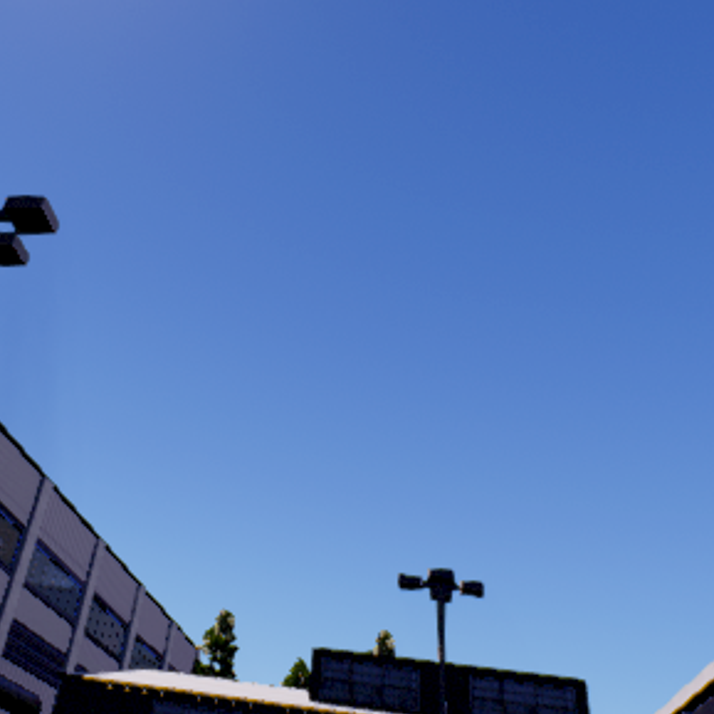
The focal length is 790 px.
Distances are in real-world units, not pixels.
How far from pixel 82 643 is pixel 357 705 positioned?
15.3 metres

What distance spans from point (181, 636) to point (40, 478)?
1088 inches

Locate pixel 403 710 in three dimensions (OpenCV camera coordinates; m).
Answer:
(1.38, 13.52, 35.74)

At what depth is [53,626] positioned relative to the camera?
3864 cm

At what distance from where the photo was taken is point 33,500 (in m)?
35.5

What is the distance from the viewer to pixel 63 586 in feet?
130

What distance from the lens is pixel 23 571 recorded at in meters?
34.8

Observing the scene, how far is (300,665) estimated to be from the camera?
230 ft

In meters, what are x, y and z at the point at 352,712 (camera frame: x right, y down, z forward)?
(-0.63, 12.65, 32.88)

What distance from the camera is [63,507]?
3866 centimetres

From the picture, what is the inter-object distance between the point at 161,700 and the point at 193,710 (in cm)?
131

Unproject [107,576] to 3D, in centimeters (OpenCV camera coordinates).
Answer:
(-1408, 1154, 4503)

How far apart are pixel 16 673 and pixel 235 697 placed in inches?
398

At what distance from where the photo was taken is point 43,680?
38069 millimetres

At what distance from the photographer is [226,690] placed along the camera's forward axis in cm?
3606

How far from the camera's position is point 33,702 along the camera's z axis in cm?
3404
